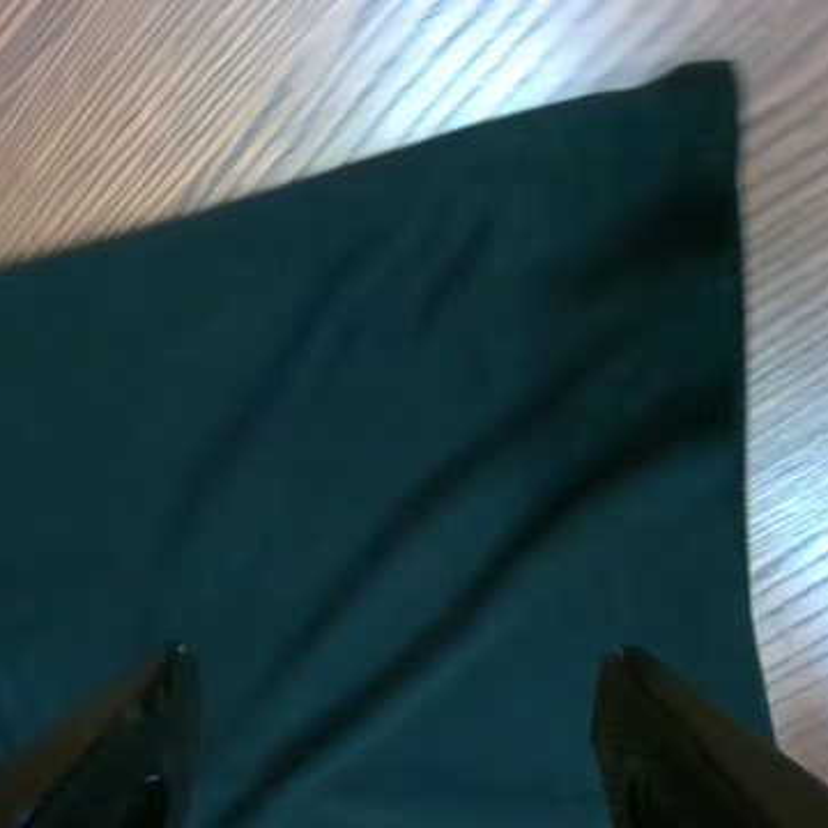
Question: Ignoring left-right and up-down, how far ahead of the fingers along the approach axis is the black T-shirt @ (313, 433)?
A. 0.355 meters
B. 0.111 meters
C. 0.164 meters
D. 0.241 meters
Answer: D.

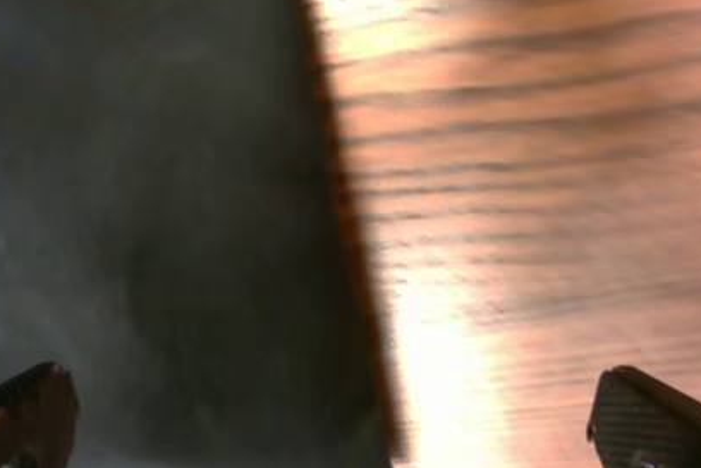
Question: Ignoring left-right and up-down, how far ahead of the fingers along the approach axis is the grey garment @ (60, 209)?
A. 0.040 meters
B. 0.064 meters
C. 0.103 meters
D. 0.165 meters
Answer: B.

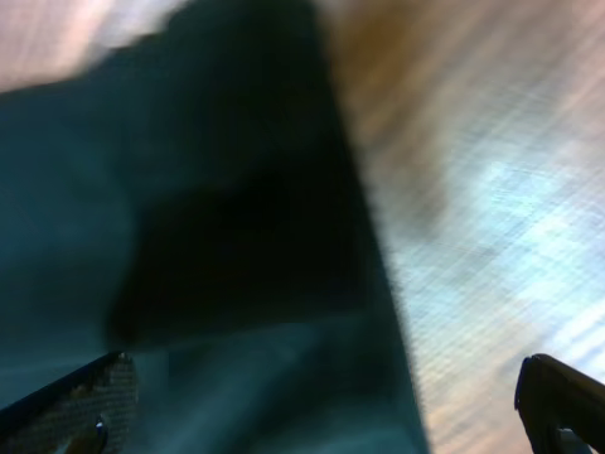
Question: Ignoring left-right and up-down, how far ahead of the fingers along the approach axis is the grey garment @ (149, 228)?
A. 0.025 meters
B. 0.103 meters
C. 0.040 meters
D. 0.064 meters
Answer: C.

